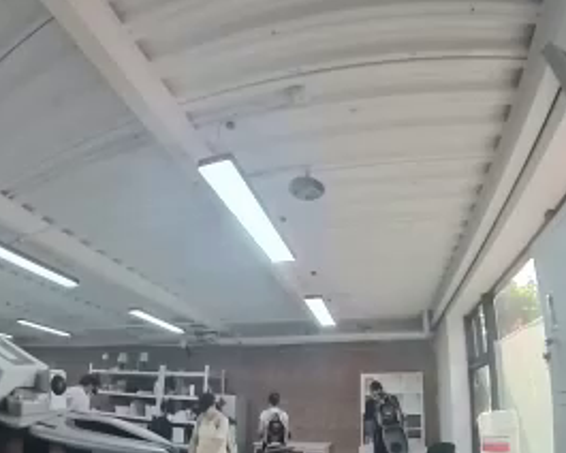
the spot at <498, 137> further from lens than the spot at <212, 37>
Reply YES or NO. YES
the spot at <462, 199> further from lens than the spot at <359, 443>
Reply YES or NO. NO
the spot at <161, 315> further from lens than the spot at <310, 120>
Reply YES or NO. YES
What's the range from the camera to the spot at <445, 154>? 6.5 ft
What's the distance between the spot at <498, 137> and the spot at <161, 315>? 14.9 ft
